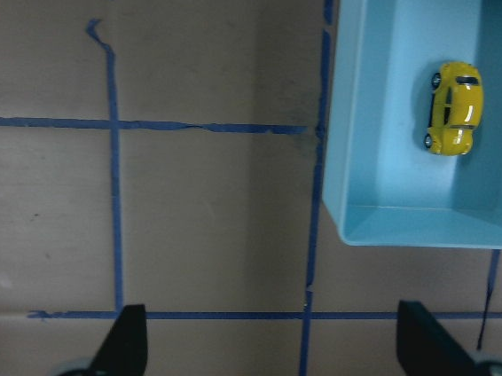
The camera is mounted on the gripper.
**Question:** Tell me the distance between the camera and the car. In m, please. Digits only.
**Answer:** 0.451

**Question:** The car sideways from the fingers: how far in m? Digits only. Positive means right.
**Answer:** +0.226

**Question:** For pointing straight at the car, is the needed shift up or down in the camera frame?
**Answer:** up

